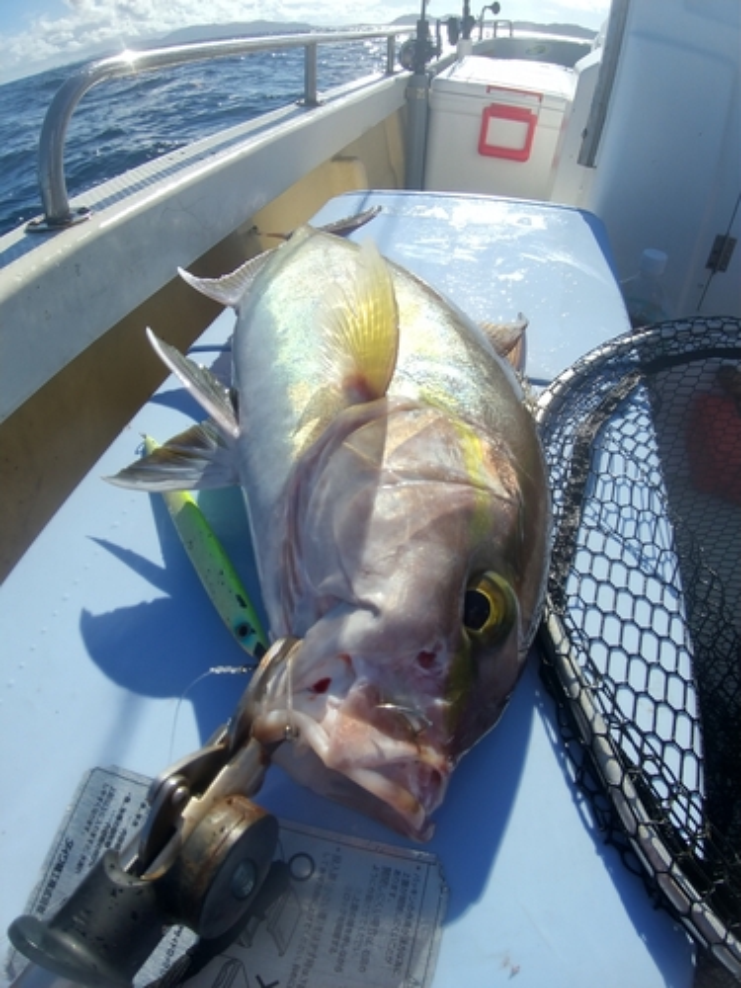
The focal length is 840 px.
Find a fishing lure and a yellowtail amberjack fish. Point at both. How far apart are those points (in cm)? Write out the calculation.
Fishing lure: at (214, 568), depth ≈ 43.5 cm
Yellowtail amberjack fish: at (374, 518), depth ≈ 36.5 cm
Gap in the image plane ≈ 8.8 cm
Depth gap = 43.5 − 36.5 = 7.0 cm
Distance = √(gap in the image plane² + depth gap²) = √(8.8² + 7.0²) = 11.2 cm
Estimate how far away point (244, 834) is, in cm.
30.4
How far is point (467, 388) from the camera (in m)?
0.42
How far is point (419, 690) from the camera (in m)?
0.33
